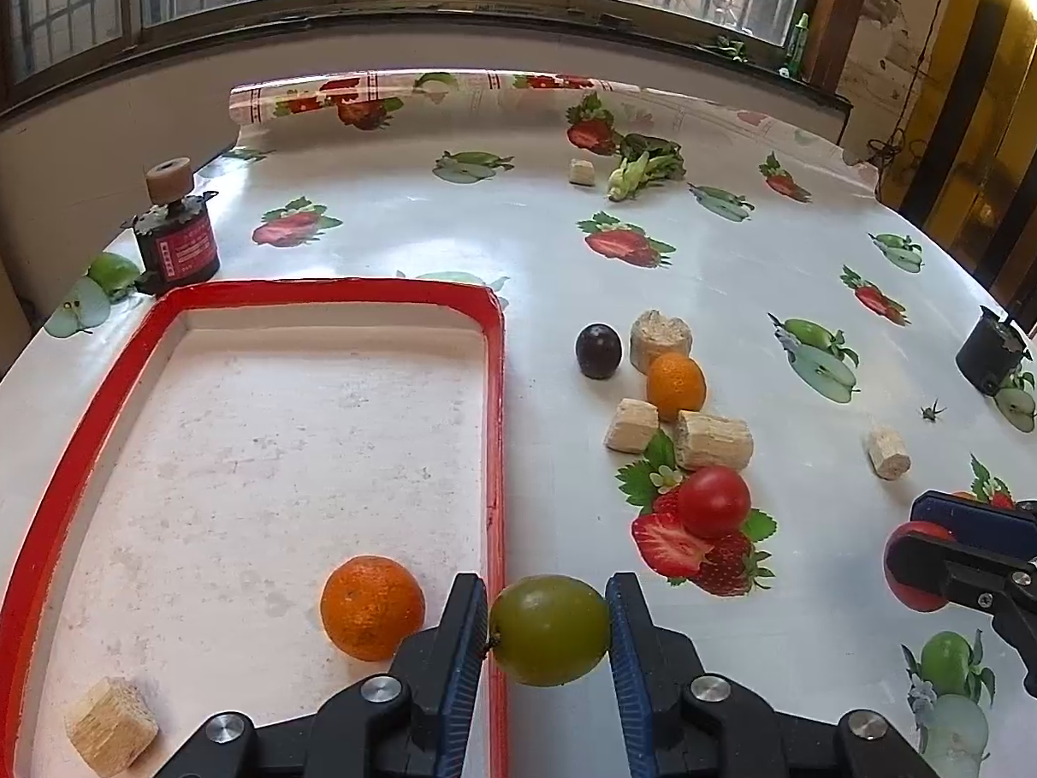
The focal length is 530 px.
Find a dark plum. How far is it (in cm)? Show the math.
Pixel: (598, 350)
Edges: (598, 323), (598, 380)
Size in pixels = 380 - 323 = 57 px
Real size ≈ 3.0 cm
Distance from the camera = focal length * real size / size in pixels = 530 * 3.0 / 57 = 27.9 cm
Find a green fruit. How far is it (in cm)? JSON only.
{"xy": [551, 630], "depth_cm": 10.6}
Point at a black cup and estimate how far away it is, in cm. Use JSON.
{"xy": [990, 359], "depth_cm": 34.8}
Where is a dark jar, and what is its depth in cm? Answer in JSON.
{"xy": [177, 243], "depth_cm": 27.3}
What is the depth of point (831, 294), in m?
0.41
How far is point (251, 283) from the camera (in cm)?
25.8
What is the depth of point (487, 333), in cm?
28.2
